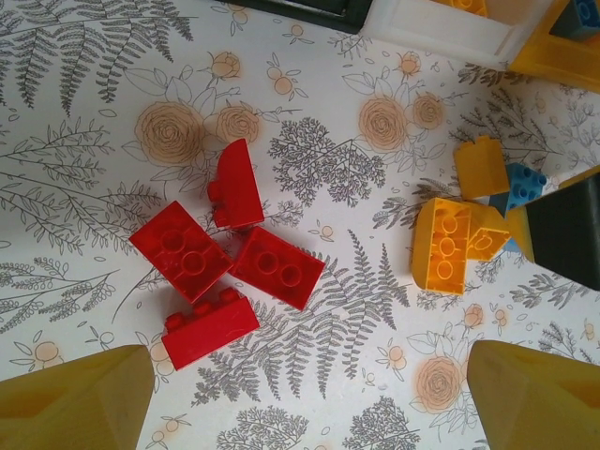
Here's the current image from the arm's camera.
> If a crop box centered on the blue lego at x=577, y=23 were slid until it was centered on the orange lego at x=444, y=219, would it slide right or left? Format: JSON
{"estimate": "left"}
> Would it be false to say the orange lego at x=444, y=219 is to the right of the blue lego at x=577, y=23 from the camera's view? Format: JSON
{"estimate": "yes"}
